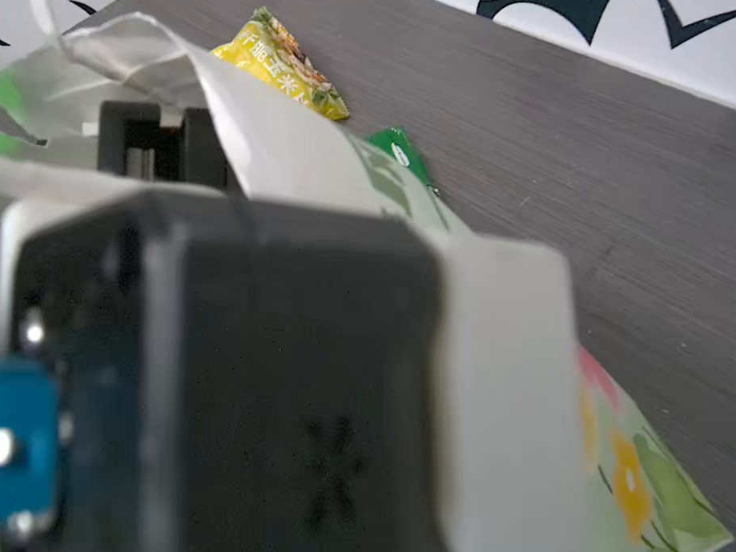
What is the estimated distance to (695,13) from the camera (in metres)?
0.534

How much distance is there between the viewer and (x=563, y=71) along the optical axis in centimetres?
55.1

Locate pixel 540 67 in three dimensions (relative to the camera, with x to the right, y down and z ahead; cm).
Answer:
(15.2, -18.5, 55.3)

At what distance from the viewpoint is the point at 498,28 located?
587 millimetres

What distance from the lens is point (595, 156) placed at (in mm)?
493

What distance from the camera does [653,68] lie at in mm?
578

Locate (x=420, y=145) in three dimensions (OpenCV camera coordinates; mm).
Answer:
(40, -108, 493)

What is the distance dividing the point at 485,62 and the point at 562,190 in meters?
0.158

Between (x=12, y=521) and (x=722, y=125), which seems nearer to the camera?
(x=12, y=521)

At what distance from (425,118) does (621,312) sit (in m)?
0.211

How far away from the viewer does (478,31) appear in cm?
58.5

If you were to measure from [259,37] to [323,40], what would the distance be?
125 mm

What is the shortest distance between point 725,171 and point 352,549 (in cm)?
52.6

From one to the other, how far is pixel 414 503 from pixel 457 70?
55.3cm

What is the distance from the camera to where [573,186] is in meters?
0.476

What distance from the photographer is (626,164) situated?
1.608 ft

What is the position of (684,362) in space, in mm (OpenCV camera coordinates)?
(178, 44, 401)

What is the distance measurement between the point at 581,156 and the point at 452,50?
0.534ft

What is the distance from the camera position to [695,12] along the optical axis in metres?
0.534

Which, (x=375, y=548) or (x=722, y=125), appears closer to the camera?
(x=375, y=548)
